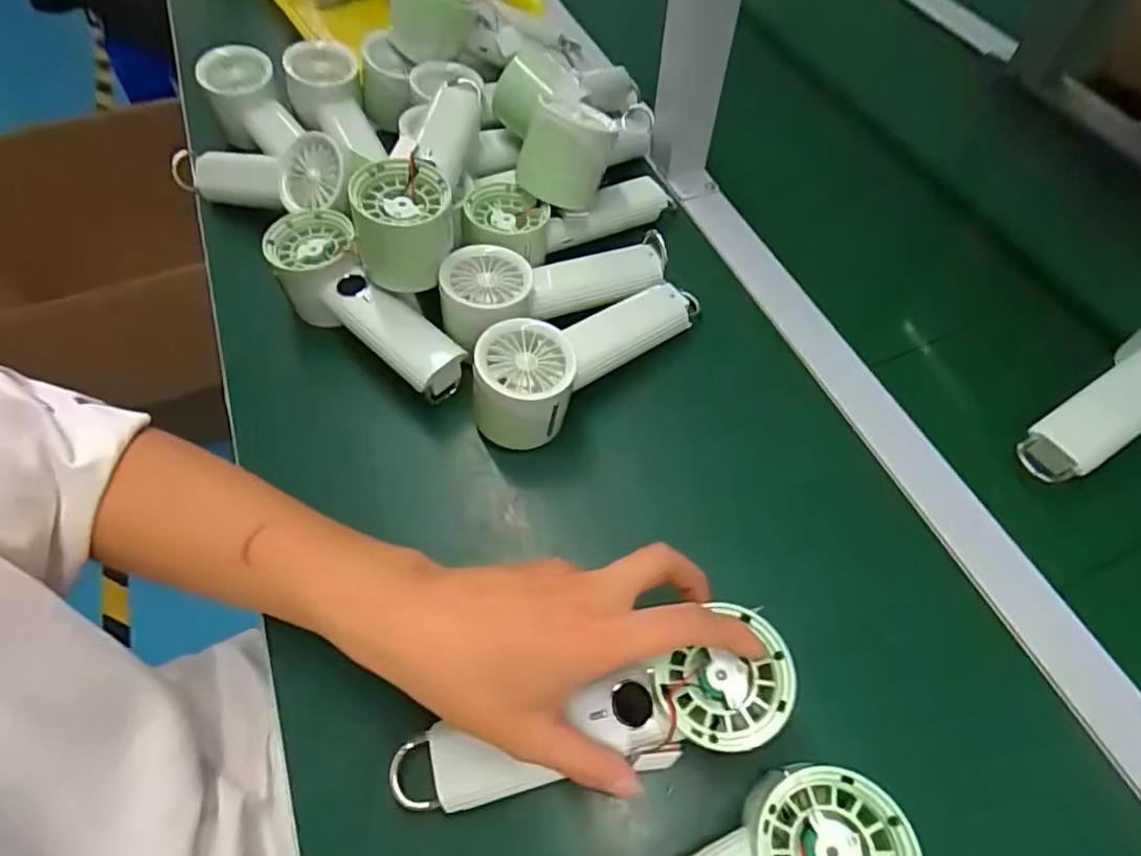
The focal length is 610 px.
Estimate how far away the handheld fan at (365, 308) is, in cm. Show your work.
Opposite edges: (281, 217), (441, 400)
Actual size ≈ 17.6 cm
Size in the image = √((441 − 281)² + (400 − 217)²) = 243 px
Distance = focal length × actual size ÷ size in the image = 610 × 17.6 ÷ 243 = 44.2 cm
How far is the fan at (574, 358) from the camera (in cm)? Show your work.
Opposite edges: (484, 436), (671, 283)
Actual size ≈ 16.7 cm
Size in the image = √((671 − 484)² + (436 − 283)²) = 242 px
Distance = focal length × actual size ÷ size in the image = 610 × 16.7 ÷ 242 = 42.1 cm
